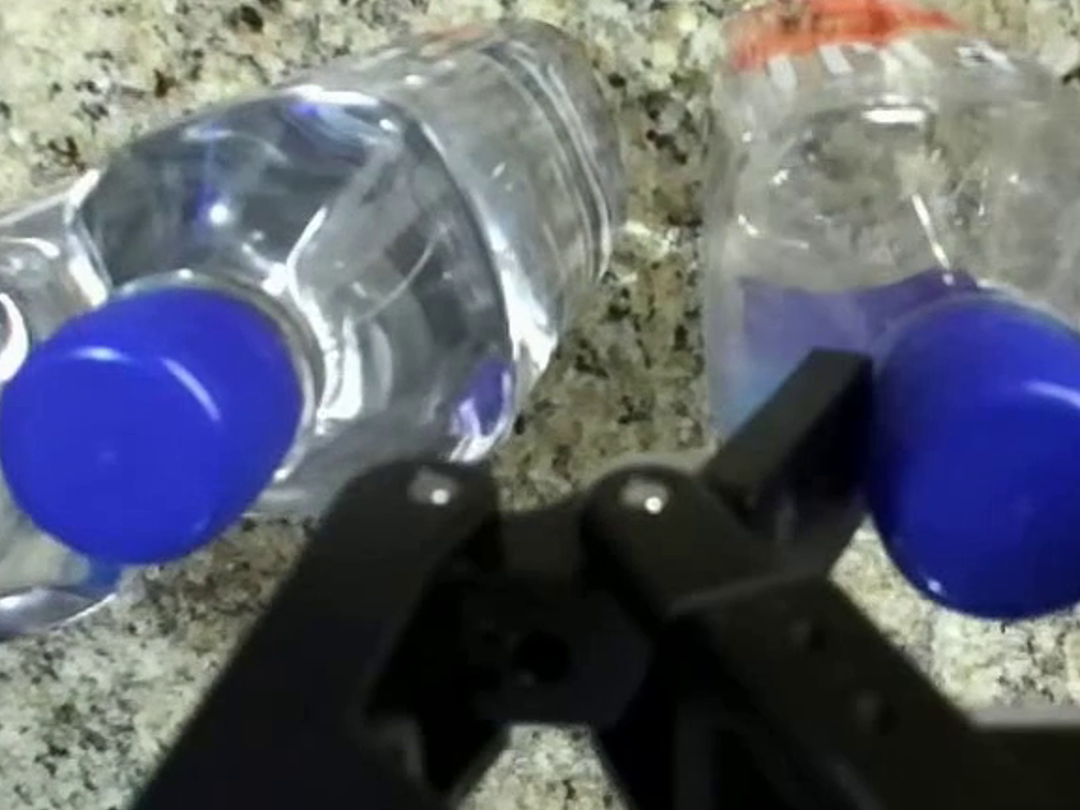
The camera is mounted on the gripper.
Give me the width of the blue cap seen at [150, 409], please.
3.4 cm

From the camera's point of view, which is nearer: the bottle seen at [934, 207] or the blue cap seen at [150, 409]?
the blue cap

